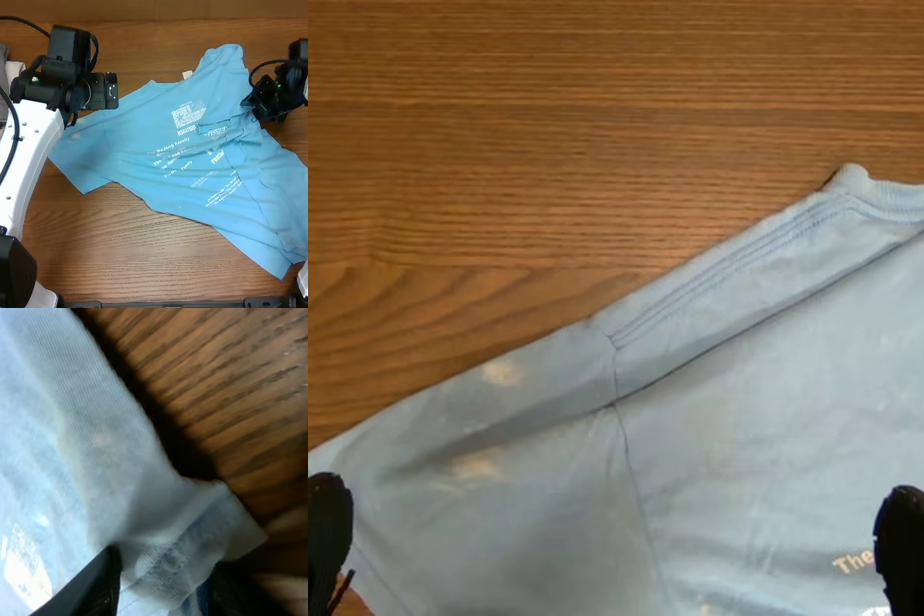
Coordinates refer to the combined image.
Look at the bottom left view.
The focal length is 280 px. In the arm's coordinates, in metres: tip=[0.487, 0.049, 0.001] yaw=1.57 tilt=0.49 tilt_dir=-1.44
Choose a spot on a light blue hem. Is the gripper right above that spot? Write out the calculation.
Light blue hem: at (174, 555)
Where the gripper would land: (162, 562)
Gap right in the image ~ 0.005 m
Gap up in the image ~ 0.006 m
Image right, in the arm's axes = (cos(yaw), sin(yaw)) = (cos(1.57), sin(1.57)) = (0.001, 1.000)
Image up, in the arm's axes = (-sin(yaw), cos(yaw)) = (-1.000, 0.001)
Move = gap right * image right + gap up * image up = 0.005 * (0.001, 1.000) + 0.006 * (-1.000, 0.001) = (-0.006, 0.005) m
New position = tip + move = (0.487, 0.049) + (-0.006, 0.005) = (0.481, 0.054) m
Length of the move = sqrt((-0.006)**2 + 0.005**2) = 0.008 m
Lined up (within 0.02 m)? 0.008 < 0.02, so yes
